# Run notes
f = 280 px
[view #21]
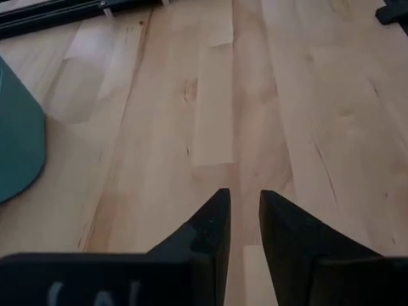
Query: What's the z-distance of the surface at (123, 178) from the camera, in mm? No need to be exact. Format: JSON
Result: {"answer_mm": 279}
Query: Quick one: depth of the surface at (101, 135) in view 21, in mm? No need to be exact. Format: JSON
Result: {"answer_mm": 324}
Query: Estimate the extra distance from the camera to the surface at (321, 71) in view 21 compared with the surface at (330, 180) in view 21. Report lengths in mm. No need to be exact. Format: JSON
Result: {"answer_mm": 72}
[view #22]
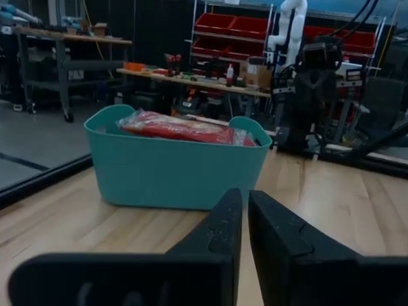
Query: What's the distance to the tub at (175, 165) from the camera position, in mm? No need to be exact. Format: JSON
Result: {"answer_mm": 389}
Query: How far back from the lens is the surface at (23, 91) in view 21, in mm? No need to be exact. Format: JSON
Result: {"answer_mm": 344}
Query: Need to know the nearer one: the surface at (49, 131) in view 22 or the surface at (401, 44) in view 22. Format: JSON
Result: {"answer": "surface at (49, 131) in view 22"}
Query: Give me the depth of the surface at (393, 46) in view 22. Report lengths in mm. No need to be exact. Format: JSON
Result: {"answer_mm": 3611}
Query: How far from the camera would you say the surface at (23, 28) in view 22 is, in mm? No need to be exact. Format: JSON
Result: {"answer_mm": 3067}
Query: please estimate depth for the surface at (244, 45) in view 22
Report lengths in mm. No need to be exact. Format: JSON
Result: {"answer_mm": 3596}
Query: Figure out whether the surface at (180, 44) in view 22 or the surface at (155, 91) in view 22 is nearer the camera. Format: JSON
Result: {"answer": "surface at (155, 91) in view 22"}
